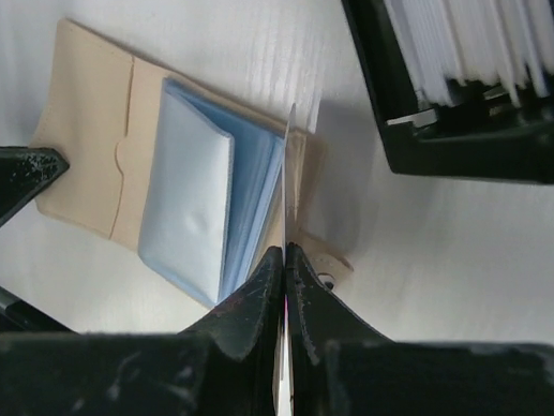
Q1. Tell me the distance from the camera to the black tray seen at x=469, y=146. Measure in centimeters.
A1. 8.2

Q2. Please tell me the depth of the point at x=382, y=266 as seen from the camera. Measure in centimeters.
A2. 16.7

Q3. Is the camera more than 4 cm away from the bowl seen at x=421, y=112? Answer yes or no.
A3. not found

